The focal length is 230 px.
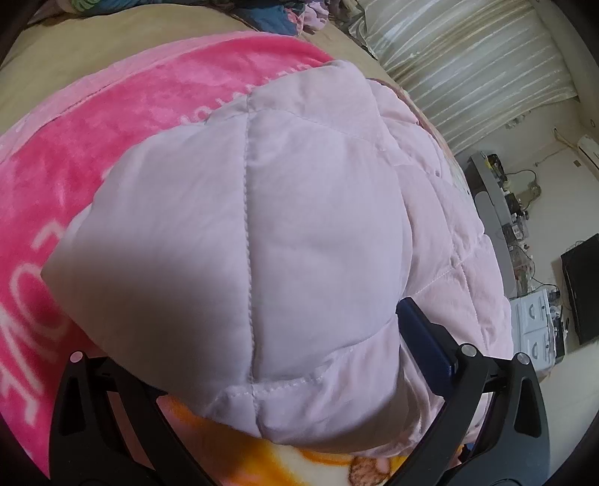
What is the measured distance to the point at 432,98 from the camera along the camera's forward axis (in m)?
1.824

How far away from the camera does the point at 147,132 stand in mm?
134

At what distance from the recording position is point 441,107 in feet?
6.087

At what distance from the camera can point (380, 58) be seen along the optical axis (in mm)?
1706

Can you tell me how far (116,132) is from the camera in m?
0.117

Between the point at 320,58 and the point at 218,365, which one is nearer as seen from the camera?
the point at 218,365

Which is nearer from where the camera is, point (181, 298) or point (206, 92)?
point (181, 298)

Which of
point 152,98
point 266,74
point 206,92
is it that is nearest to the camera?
point 152,98

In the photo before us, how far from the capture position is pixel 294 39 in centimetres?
30.6

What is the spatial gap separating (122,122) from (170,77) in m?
0.084

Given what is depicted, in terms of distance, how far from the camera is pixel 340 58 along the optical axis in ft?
1.884

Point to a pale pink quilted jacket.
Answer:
(299, 232)

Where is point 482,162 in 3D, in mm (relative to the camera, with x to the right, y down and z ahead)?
(2126, -876, 1938)

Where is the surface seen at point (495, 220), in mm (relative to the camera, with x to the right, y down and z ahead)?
(1707, -156, 1468)

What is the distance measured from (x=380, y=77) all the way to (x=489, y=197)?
1718 mm

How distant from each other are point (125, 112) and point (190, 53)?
138 mm

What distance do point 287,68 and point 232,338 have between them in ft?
1.190

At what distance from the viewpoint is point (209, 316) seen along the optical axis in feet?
0.188
